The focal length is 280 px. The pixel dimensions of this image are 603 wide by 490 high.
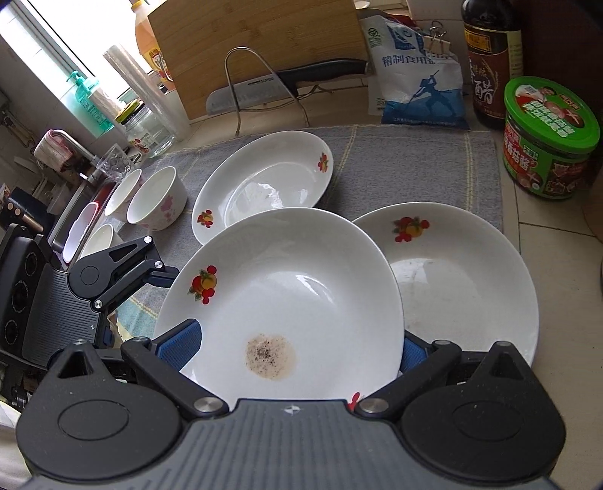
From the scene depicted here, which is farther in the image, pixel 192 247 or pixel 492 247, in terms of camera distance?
pixel 192 247

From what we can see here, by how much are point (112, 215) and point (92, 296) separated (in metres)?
0.344

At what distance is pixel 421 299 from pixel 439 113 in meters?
0.210

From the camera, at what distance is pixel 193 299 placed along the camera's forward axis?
0.562 feet

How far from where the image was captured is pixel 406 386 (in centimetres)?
6.2

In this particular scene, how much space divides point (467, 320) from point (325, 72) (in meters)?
0.323

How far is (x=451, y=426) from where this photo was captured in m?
0.043

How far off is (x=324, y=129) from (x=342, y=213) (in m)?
0.154

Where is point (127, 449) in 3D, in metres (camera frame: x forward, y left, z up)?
(0.037, 0.031, -0.037)

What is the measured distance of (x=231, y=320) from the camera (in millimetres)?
175

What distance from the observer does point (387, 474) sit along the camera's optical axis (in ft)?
0.115

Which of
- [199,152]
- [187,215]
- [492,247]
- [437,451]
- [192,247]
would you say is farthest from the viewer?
[199,152]

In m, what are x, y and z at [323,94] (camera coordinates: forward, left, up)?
(0.411, -0.055, 0.268)

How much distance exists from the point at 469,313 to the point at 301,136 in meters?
0.259

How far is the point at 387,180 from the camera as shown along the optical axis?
263mm

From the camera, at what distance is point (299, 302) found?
0.162 meters

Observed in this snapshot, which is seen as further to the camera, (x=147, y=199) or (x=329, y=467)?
(x=147, y=199)

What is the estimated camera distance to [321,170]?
0.286 metres

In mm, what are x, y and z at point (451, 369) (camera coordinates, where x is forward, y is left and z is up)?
(74, -52, -37)

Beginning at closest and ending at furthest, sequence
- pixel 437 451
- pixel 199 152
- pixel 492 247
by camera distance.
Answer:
pixel 437 451
pixel 492 247
pixel 199 152

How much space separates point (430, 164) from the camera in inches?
9.81

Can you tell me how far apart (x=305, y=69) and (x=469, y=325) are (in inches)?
13.55
